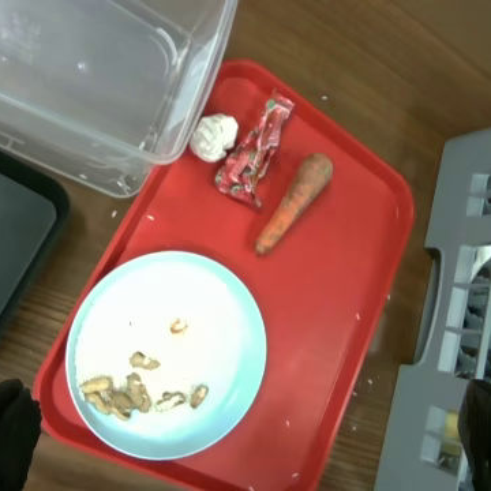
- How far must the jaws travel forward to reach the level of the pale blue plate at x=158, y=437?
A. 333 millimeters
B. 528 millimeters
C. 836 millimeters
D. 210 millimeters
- D
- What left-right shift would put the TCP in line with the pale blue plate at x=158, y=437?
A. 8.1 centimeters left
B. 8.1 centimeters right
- A
